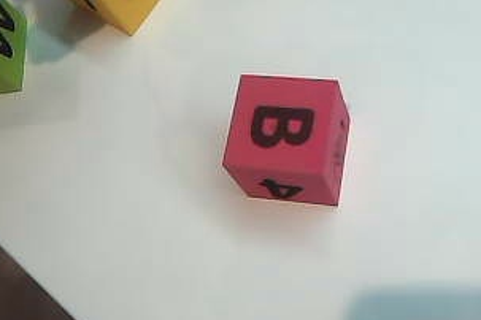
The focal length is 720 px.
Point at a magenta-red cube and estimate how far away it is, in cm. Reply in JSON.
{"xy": [284, 151], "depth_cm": 34.6}
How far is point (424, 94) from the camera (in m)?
0.397
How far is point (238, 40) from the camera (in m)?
0.434
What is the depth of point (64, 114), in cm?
44.0
